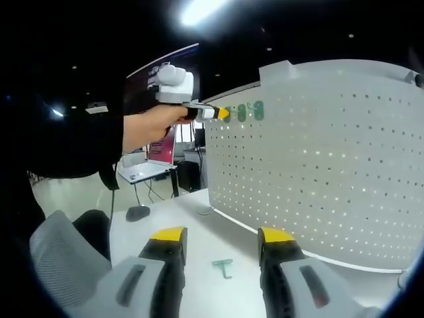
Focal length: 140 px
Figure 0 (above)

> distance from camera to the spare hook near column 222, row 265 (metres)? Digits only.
0.237
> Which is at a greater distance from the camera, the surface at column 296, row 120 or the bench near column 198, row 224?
bench near column 198, row 224
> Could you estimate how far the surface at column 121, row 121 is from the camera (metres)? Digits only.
0.180
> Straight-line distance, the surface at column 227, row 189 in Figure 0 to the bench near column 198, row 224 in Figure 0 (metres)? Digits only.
0.143
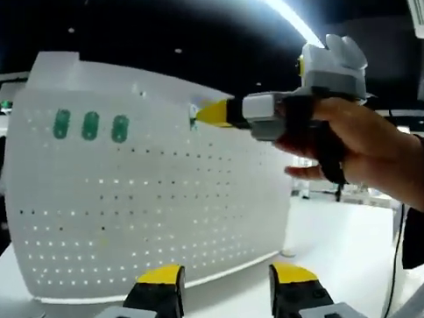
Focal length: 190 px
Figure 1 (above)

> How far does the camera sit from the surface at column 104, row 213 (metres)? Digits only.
0.256
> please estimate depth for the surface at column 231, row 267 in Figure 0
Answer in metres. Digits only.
0.231
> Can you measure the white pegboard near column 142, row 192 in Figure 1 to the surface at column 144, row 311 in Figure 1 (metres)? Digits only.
0.257
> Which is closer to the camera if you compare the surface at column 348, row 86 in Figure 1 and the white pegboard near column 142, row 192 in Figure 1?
surface at column 348, row 86 in Figure 1
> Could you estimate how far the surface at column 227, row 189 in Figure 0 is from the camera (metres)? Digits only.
0.411
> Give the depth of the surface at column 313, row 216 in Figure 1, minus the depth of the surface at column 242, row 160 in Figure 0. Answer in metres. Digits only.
0.650
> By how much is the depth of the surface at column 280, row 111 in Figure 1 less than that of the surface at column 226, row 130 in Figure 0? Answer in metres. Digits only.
0.223
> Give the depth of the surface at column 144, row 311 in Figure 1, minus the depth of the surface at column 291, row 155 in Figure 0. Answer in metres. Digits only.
-0.192
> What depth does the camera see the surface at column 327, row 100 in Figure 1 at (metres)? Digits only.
0.134
